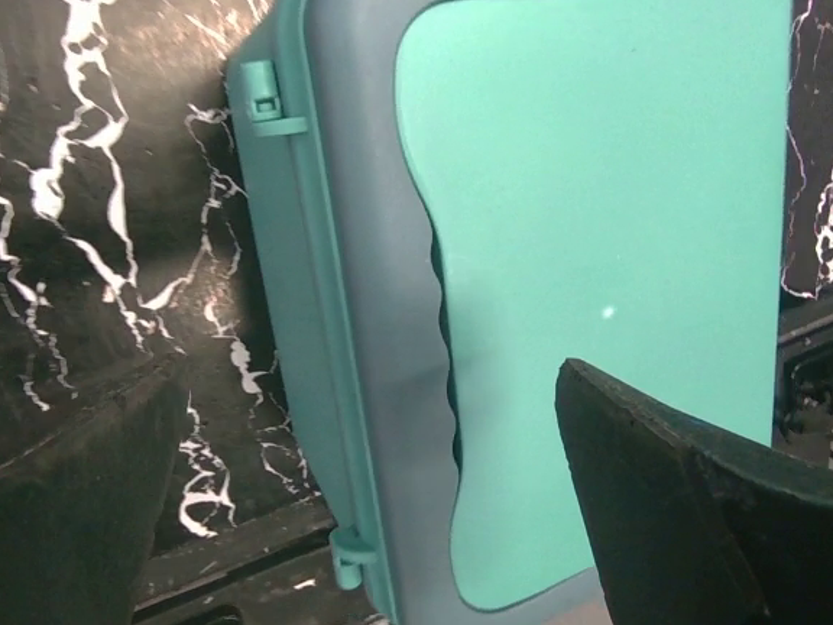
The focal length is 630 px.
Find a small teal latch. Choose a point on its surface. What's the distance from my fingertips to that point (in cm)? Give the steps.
Where the fingertips would meet: at (369, 370), depth: about 14.9 cm
Small teal latch: at (265, 104), depth: about 16.0 cm
Forward = object depth - fingertip depth = 16.0 - 14.9 = 1.1 cm
Right of the fingertips: about -2.7 cm
Down from the fingertips: about -6.6 cm
Distance = sqrt(forward^2 + right^2 + down^2) = sqrt(1.1^2 + (-2.7)^2 + (-6.6)^2) = 7.2 cm
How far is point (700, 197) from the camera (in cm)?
18.5
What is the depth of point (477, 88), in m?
0.15
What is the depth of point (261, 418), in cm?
31.6
